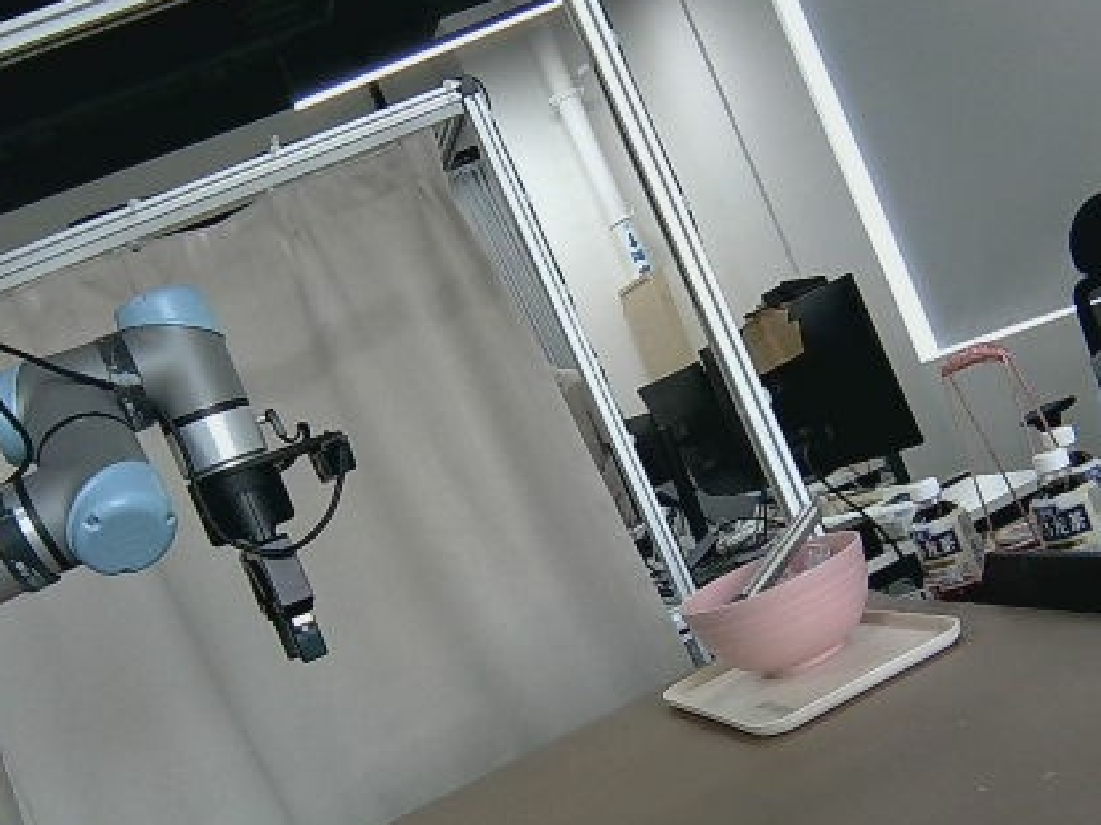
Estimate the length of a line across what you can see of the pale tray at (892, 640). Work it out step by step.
Actual size ≈ 25.3 cm
Edge pixels: (698, 715), (959, 626)
Size in pixels = √((959 − 698)² + (715 − 626)²) = 276 px
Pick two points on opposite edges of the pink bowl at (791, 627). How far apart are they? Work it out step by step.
Actual size ≈ 16.8 cm
Edge pixels: (703, 644), (865, 585)
Size in pixels = √((865 − 703)² + (644 − 585)²) = 172 px
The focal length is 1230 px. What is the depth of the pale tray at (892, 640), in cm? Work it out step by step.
Distance from the camera = focal length × actual size / size in pixels = 1230 × 25.3 / 276 = 112.8 cm
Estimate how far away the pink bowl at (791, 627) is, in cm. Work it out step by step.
Distance from the camera = focal length × actual size / size in pixels = 1230 × 16.8 / 172 = 120.1 cm
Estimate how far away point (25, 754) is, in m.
1.817
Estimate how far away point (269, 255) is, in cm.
196.0
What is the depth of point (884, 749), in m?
0.909
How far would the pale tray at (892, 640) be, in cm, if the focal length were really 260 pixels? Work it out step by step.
Distance from the camera = focal length × actual size / size in pixels = 260 × 25.3 / 276 = 23.8 cm
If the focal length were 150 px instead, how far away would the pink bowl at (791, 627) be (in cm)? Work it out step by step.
Distance from the camera = focal length × actual size / size in pixels = 150 × 16.8 / 172 = 14.7 cm
